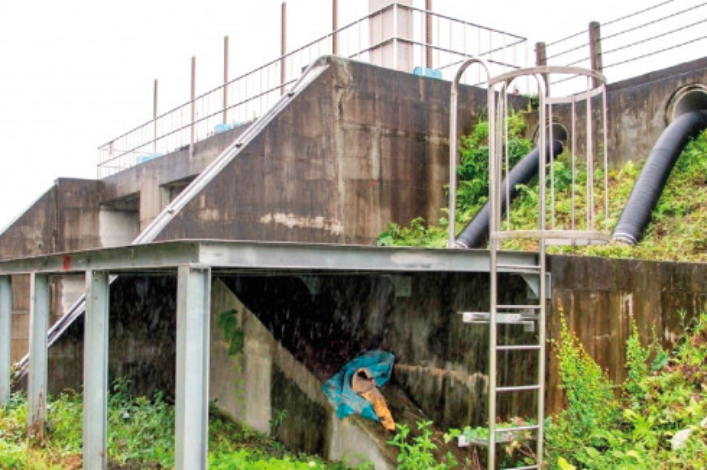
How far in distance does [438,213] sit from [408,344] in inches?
196

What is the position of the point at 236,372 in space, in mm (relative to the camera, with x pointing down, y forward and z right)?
(1838, 9779, -1575)

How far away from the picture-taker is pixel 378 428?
7.55 m

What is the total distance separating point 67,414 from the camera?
8.86 meters

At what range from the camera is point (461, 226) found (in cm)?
1221

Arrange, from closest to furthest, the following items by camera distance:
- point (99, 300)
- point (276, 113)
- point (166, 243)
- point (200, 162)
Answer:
1. point (166, 243)
2. point (99, 300)
3. point (276, 113)
4. point (200, 162)

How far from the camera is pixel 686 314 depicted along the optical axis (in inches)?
321

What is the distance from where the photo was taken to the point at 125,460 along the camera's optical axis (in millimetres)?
7893

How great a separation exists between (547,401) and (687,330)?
2106mm

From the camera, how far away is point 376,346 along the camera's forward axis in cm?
862

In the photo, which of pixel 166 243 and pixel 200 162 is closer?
pixel 166 243

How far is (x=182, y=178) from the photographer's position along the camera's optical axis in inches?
605

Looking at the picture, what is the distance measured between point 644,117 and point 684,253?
400 centimetres

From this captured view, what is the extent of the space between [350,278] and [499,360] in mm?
2459

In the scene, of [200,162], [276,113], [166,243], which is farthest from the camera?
[200,162]

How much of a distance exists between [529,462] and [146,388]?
6.68m

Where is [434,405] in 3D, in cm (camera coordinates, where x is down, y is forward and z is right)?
(178, 780, 83)

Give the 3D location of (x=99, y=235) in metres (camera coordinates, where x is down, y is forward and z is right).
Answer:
(0.00, 18.33, -6.49)

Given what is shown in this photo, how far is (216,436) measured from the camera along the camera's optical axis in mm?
8913

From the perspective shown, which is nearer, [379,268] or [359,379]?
[379,268]

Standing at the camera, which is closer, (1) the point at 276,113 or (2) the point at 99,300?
(2) the point at 99,300

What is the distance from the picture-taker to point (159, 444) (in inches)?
332

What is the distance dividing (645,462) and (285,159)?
6544mm
